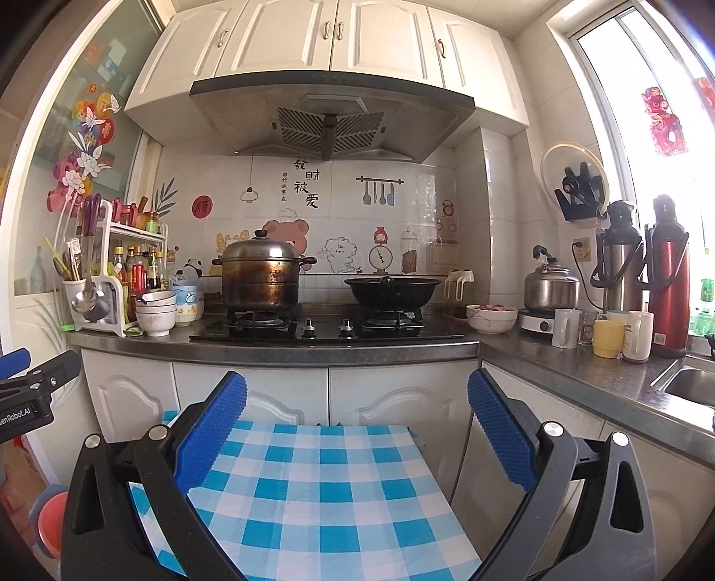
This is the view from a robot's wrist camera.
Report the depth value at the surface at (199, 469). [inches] 2.7 in or so.
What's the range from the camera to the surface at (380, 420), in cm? I'd estimate 66.3 cm.
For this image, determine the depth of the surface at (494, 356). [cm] Roughly 60.4 cm.
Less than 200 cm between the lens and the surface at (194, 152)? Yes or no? yes
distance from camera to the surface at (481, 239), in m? The surface at (481, 239) sits about 1.030 m away.
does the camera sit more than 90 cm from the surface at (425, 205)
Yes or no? yes
